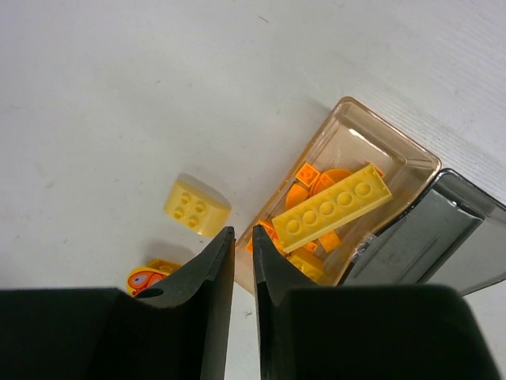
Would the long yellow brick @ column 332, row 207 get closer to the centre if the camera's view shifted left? no
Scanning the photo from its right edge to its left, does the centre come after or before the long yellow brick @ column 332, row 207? after
